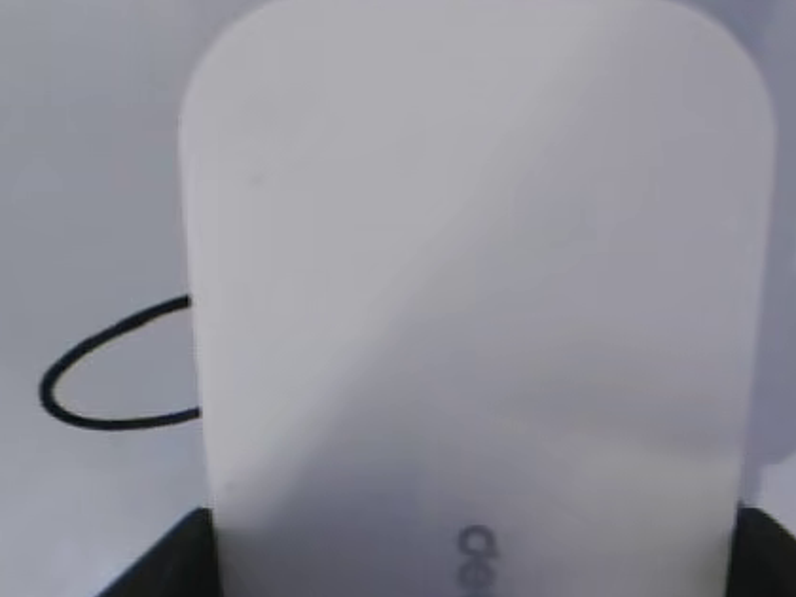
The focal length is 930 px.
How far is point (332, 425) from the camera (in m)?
0.103
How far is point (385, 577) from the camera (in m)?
0.110
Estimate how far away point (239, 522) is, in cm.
10.7
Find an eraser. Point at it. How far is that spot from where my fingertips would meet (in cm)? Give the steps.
Where the fingertips would meet: at (471, 564), depth: about 12.1 cm
Eraser: at (478, 330), depth: about 10.0 cm
Forward = object depth - fingertip depth = 10.0 - 12.1 = -2.1 cm
Right of the fingertips: about 0.1 cm
Down from the fingertips: about -3.0 cm
Total distance = sqrt(forward^2 + right^2 + down^2) = sqrt((-2.1)^2 + 0.1^2 + (-3.0)^2) = 3.7 cm
